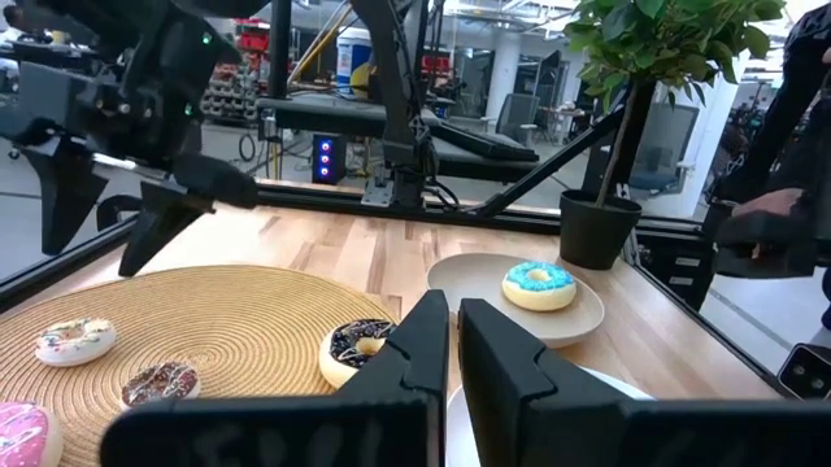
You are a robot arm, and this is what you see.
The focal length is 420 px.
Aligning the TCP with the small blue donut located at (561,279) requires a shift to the right.
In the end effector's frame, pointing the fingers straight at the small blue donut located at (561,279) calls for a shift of 15.8 cm to the right and 16.3 cm down.
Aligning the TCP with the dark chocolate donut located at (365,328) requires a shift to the left.
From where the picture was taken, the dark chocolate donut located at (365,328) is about 36.9 cm away.
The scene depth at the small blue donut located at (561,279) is 50.0 cm.
